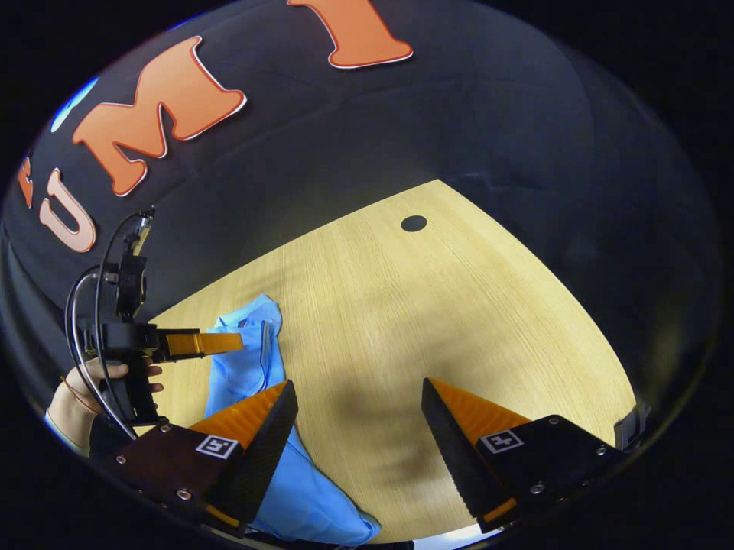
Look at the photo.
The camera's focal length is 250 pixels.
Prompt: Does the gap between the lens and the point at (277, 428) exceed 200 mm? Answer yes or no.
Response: No

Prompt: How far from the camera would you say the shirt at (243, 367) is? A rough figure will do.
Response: 350 mm

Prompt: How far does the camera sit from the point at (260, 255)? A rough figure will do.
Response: 593 mm

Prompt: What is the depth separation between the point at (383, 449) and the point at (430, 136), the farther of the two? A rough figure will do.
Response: 225 mm

